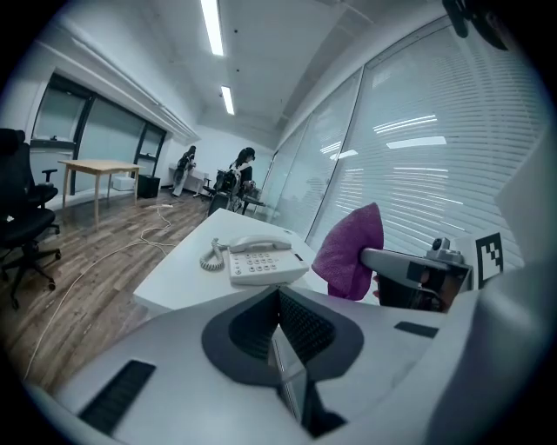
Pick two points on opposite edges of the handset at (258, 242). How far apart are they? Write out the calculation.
Real size ≈ 19.5 cm
Edges: (228, 245), (288, 241)
Size in pixels = sqrt((288 - 228)^2 + (245 - 241)^2) = 60 px
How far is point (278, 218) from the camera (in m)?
1.631
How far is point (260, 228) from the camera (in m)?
0.809
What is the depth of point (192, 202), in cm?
337.2
